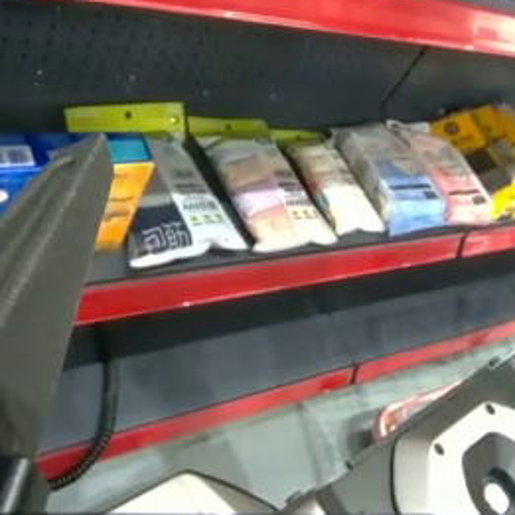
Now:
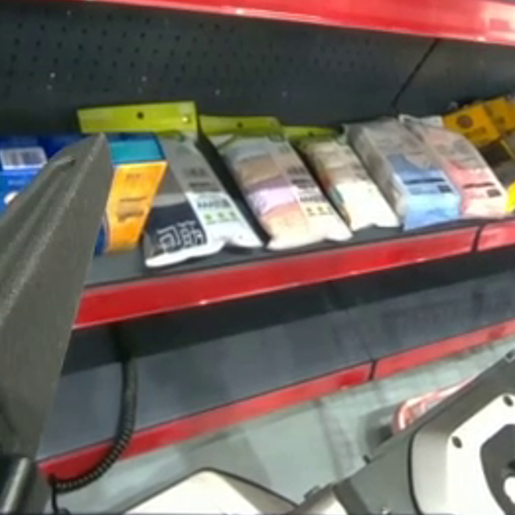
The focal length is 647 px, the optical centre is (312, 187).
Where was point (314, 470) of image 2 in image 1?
[295, 473]
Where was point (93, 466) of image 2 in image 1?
[72, 467]
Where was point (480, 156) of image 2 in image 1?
[466, 164]
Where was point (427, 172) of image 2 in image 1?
[413, 178]
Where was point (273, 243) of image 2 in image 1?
[258, 246]
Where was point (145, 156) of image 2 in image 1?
[132, 157]
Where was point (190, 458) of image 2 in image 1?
[170, 460]
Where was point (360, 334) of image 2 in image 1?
[342, 338]
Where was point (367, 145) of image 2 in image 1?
[355, 149]
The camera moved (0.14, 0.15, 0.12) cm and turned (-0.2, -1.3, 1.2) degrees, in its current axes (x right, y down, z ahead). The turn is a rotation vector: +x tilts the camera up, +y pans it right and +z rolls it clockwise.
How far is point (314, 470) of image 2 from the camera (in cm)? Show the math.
Same point in image 1: (295, 473)
Lens distortion: small
With the camera's turn undone = (295, 473) rotated by (0.2, 1.3, -1.2) degrees = (316, 470)
Shift in x = 316 - 314 = 2 px, too small to triangulate
Depth: about 122.8 cm
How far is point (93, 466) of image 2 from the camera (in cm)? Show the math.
Same point in image 1: (72, 467)
Lens distortion: small
With the camera's turn undone = (72, 467) rotated by (0.2, 1.3, -1.2) degrees = (95, 467)
Shift in x = 95 - 93 = 2 px, too small to triangulate
Depth: about 99.9 cm
